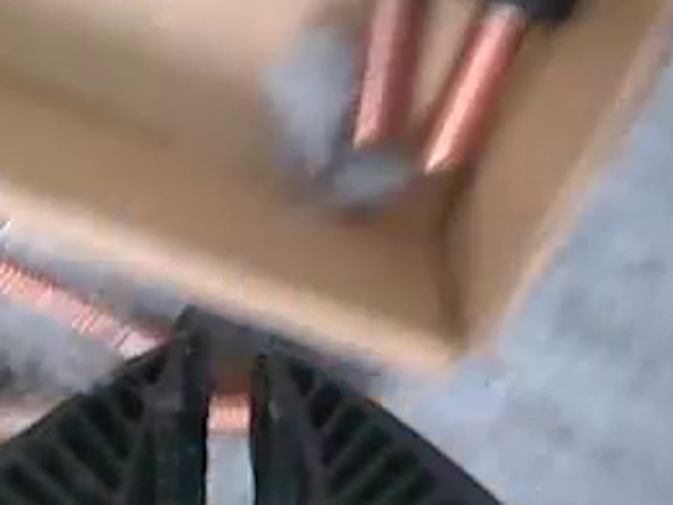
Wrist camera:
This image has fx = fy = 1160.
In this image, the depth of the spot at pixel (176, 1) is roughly 197 mm.
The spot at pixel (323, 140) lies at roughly 201 mm from the camera.
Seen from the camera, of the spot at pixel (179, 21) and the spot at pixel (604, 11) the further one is the spot at pixel (179, 21).
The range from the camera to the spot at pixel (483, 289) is 177 mm.
